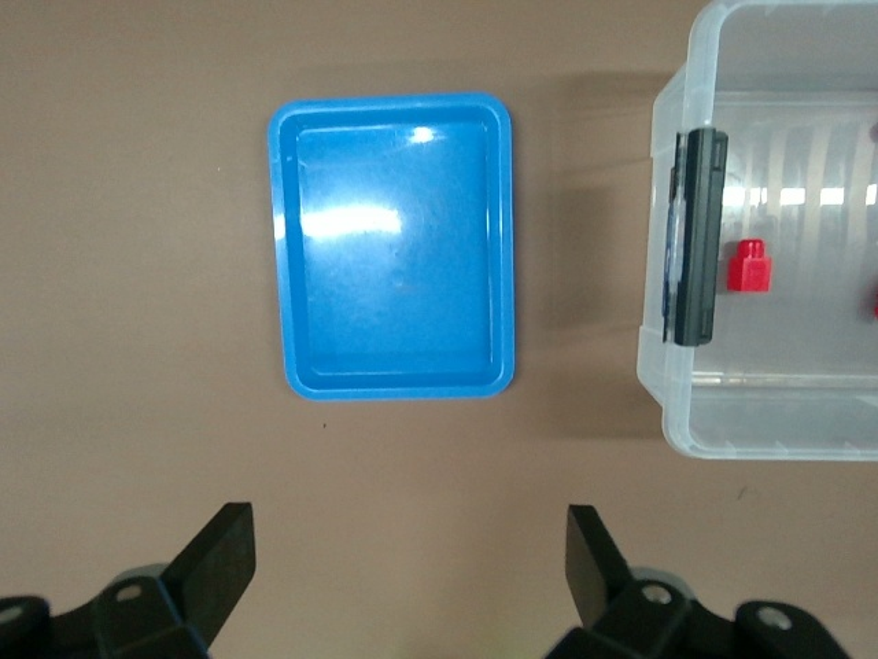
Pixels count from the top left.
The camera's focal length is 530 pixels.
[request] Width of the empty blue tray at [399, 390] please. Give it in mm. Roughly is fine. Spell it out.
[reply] two hundred sixty-six millimetres
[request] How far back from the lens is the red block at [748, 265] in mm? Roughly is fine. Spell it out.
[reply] five hundred seventy-two millimetres
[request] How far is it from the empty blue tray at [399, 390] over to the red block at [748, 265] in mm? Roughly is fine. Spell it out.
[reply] four hundred eight millimetres
